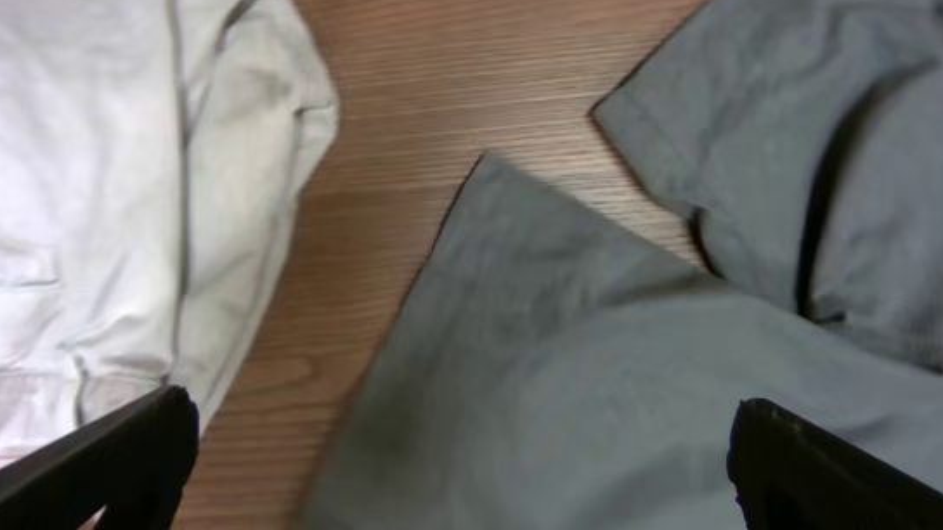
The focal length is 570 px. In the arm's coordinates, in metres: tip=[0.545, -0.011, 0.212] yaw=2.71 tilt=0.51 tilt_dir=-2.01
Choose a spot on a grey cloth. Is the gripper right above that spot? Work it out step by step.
Grey cloth: at (813, 123)
Spot straight below the gripper: (463, 303)
Gap right in the image ≈ 0.195 m
Gap up in the image ≈ 0.101 m
Image right, in the arm's axes = (cos(yaw), sin(yaw)) = (cos(2.71), sin(2.71)) = (-0.908, 0.418)
Image up, in the arm's axes = (-sin(yaw), cos(yaw)) = (-0.418, -0.908)
Move = gap right × image right + gap up × image up = 0.195 × (-0.908, 0.418) + 0.101 × (-0.418, -0.908) = (-0.219, -0.010) m
New position = tip + move = (0.545, -0.011) + (-0.219, -0.010) = (0.326, -0.021) m
Length of the move = √((-0.219)² + (-0.010)²) = 0.219 m
Lined up (within 0.02 m)? 0.219 ≥ 0.02, so no
